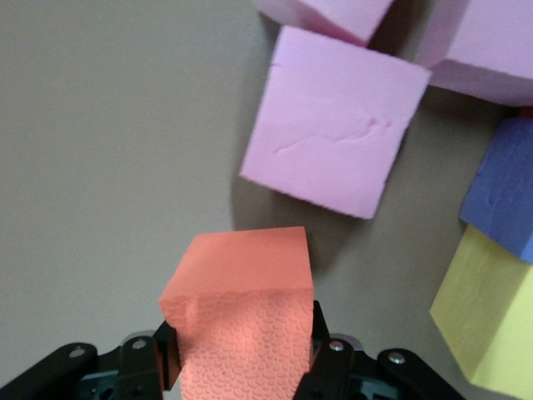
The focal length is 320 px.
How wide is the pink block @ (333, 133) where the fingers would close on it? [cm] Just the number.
5.8

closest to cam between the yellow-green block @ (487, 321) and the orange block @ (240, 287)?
orange block

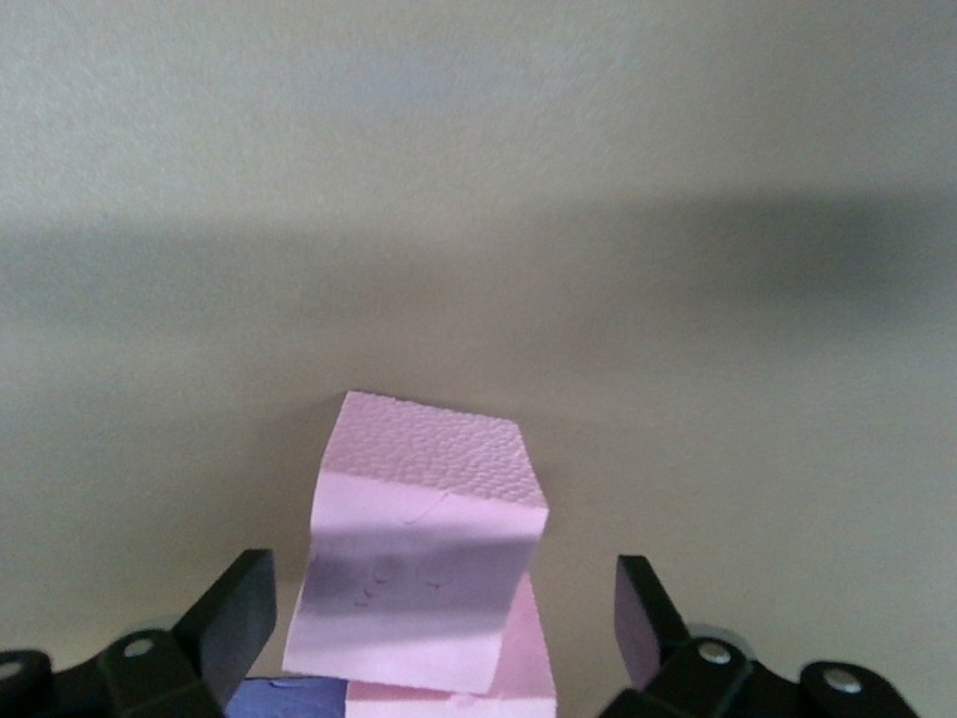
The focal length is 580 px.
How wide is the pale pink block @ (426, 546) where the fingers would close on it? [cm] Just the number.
5.5

